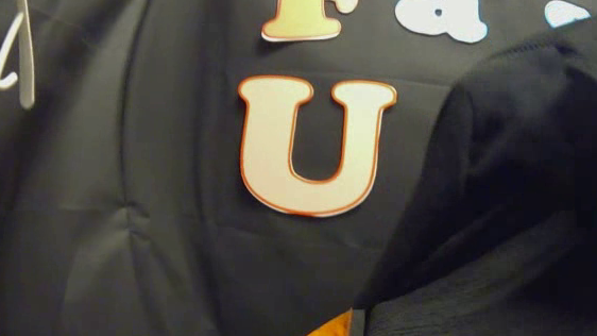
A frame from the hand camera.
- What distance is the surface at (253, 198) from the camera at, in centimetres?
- It's roughly 72.1 cm from the lens.
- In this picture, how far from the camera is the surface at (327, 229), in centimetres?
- Close to 68.2 cm.
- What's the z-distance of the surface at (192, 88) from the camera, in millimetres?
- I'd estimate 753 mm.
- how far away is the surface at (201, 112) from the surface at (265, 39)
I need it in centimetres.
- Just about 23.5 cm.
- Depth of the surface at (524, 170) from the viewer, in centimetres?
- Roughly 12.8 cm.
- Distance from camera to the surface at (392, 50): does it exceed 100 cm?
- no
